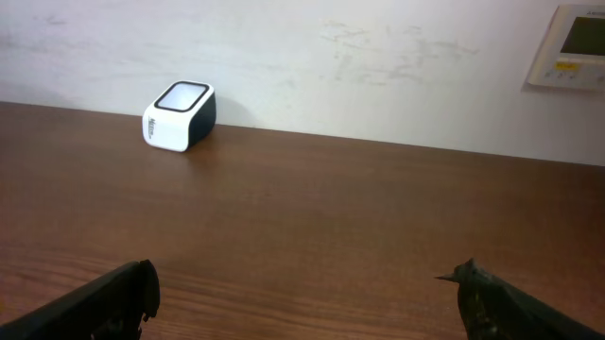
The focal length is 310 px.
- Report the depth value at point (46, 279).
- 28.5 centimetres
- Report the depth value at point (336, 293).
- 29.4 centimetres
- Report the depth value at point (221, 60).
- 57.8 centimetres
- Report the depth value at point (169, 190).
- 42.5 centimetres
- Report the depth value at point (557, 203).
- 46.8 centimetres
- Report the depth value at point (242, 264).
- 31.7 centimetres
